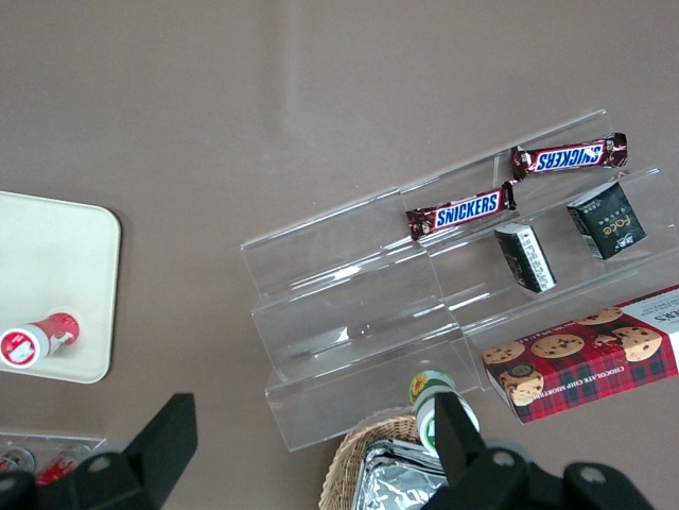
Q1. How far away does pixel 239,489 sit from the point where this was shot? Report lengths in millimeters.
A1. 621 millimeters.

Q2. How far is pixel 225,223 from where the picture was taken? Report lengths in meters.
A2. 0.574 meters.

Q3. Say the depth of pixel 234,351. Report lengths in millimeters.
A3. 599 millimeters.

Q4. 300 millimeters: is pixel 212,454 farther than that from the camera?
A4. Yes.

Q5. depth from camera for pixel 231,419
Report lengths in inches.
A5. 24.0 inches.

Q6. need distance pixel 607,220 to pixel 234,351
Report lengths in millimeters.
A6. 498 millimeters.

